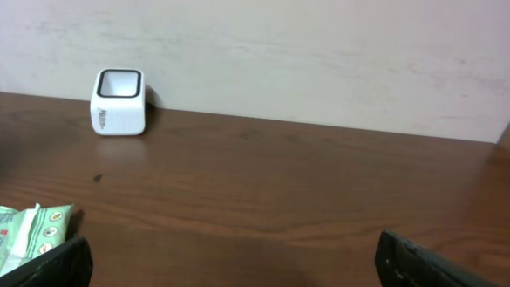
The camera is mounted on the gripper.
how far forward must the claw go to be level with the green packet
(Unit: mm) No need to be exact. 137 millimetres
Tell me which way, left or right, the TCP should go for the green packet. left
